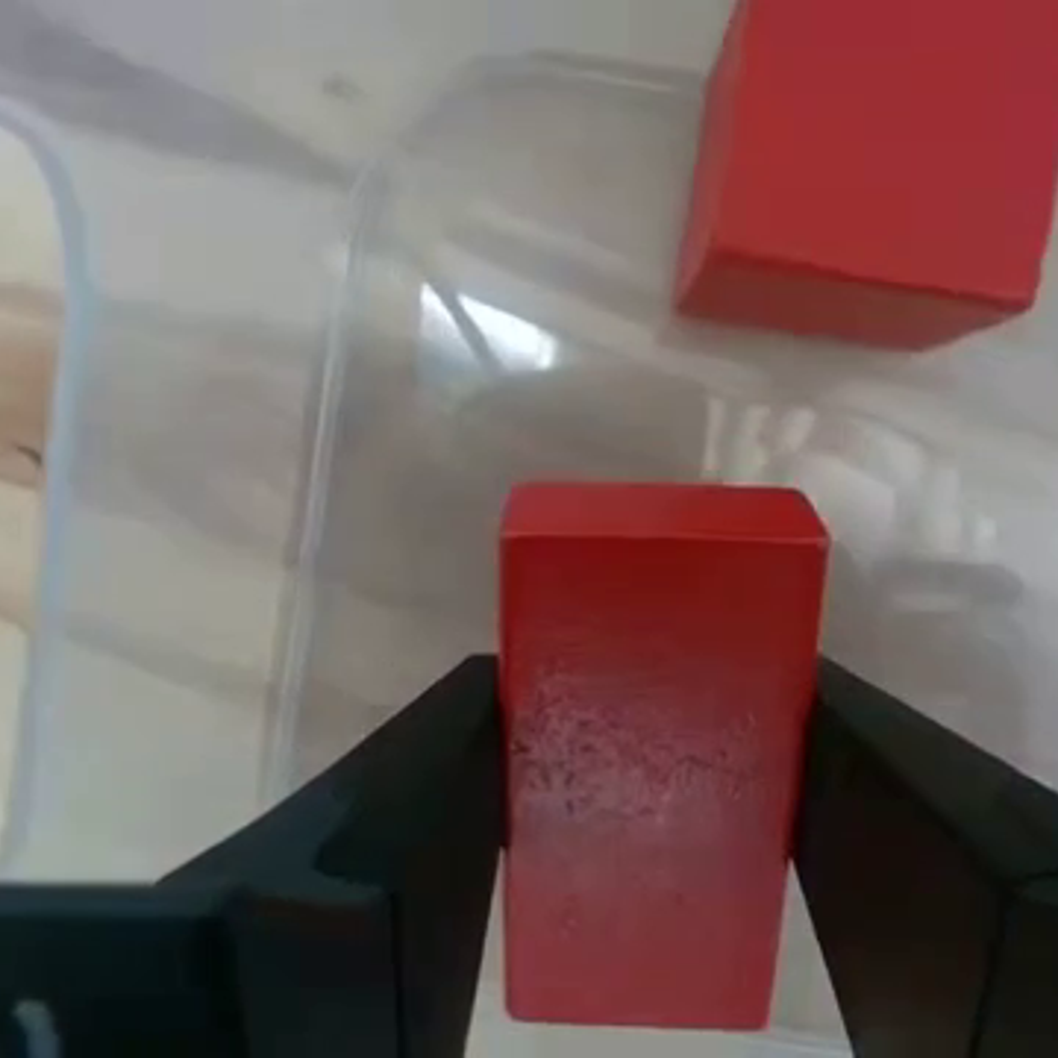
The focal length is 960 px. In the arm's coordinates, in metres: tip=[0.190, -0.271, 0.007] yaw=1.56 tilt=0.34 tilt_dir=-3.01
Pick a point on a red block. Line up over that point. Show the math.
Red block: at (659, 739)
Going straight down, the gripper lands at: (640, 696)
Gap right in the image ≈ 0.001 m
Gap up in the image ≈ -0.002 m
Image right, in the arm's axes = (cos(yaw), sin(yaw)) = (cos(1.56), sin(1.56)) = (0.011, 1.000)
Image up, in the arm's axes = (-sin(yaw), cos(yaw)) = (-1.000, 0.011)
Move = gap right · image right + gap up · image up = 0.001 · (0.011, 1.000) + (-0.002) · (-1.000, 0.011) = (0.002, 0.001) m
New position = tip + move = (0.190, -0.271) + (0.002, 0.001) = (0.192, -0.270) m
Length of the move = √(0.002² + 0.001²) = 0.002 m
Lined up to begin with (within 0.02 m)? 0.002 < 0.02, so yes
